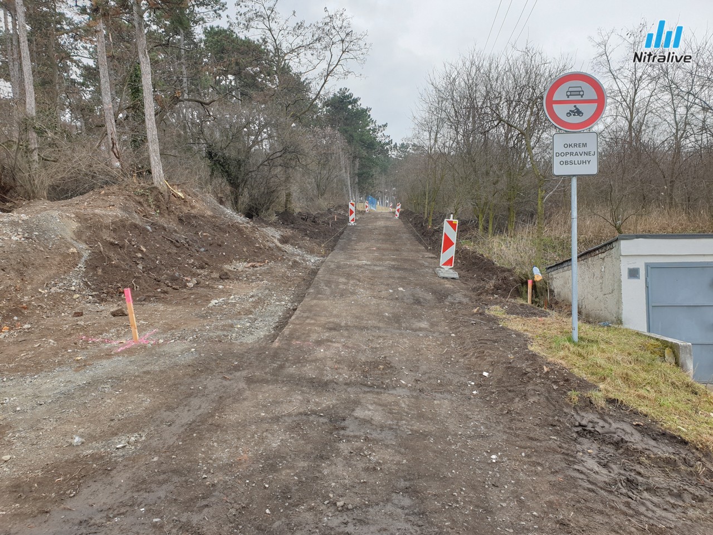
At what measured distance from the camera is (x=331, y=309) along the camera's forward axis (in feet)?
26.0

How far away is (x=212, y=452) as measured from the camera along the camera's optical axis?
11.2 feet

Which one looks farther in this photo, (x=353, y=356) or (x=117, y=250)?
(x=117, y=250)

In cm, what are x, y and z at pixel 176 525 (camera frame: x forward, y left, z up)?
(263, 109, -157)

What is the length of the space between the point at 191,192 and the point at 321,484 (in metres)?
13.9

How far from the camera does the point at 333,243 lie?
64.4 ft

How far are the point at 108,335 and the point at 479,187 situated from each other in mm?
13414

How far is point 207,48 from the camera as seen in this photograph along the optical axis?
88.7 ft

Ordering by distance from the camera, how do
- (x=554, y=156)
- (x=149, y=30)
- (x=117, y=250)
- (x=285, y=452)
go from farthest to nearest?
(x=149, y=30), (x=117, y=250), (x=554, y=156), (x=285, y=452)

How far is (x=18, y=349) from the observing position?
220 inches

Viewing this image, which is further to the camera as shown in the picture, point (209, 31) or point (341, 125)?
point (341, 125)

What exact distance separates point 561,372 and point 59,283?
8.13m

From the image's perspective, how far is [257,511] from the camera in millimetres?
2781

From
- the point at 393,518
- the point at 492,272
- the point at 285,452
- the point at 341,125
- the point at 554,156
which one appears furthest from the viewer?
the point at 341,125

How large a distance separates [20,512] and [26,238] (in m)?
7.03

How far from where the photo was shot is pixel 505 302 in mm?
8602

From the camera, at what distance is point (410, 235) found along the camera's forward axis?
24.2 meters

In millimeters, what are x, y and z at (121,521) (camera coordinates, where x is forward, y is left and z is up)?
(2666, 1444, -1560)

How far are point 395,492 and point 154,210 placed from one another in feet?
38.6

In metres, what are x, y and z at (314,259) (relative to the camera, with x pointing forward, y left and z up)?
(14.50, 1.41, 0.27)

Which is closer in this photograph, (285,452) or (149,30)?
(285,452)

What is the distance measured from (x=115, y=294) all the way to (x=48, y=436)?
496cm

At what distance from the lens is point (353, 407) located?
4.30m
